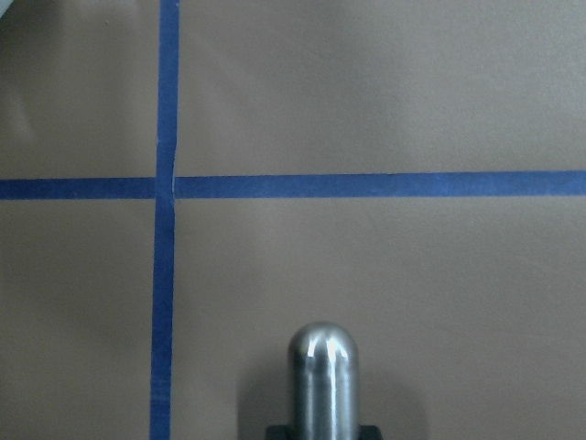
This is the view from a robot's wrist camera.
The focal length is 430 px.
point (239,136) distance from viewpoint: 7 in
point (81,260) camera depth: 8 in
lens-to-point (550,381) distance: 6 in
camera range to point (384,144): 7 in
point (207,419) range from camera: 7 in
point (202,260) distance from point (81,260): 2 in
